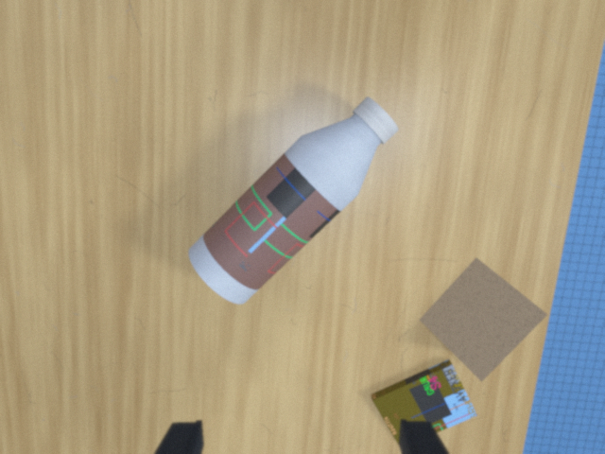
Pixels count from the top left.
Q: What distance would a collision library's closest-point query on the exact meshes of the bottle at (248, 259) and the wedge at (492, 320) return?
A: approx. 4.2 inches
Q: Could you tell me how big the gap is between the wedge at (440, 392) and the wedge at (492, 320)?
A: approx. 0.4 inches
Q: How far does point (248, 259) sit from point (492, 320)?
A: approx. 7.1 inches
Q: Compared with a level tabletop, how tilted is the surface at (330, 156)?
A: approx. 28°
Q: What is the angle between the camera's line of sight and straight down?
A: approx. 12°
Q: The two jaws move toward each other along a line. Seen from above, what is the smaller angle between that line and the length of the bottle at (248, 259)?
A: approx. 45°
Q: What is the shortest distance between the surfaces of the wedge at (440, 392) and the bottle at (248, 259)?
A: approx. 5.2 inches
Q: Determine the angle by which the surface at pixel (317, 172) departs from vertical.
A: approx. 81°
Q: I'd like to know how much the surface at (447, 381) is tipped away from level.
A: approx. 9°
